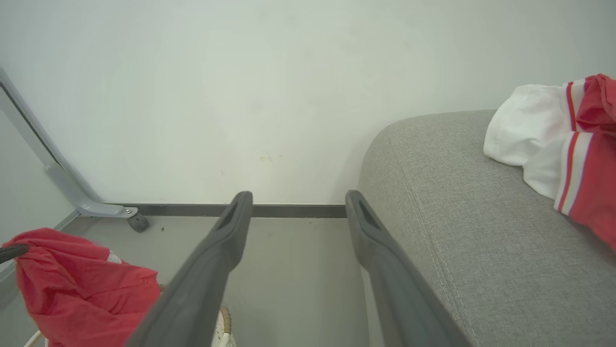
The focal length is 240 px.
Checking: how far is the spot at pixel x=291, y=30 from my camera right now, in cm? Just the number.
42.5
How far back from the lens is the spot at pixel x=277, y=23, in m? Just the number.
0.420
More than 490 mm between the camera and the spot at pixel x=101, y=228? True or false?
True
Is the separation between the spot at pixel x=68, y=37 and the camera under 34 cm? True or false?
False
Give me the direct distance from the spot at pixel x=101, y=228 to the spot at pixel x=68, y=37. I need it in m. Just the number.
0.560
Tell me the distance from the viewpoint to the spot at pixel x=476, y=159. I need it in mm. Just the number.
269
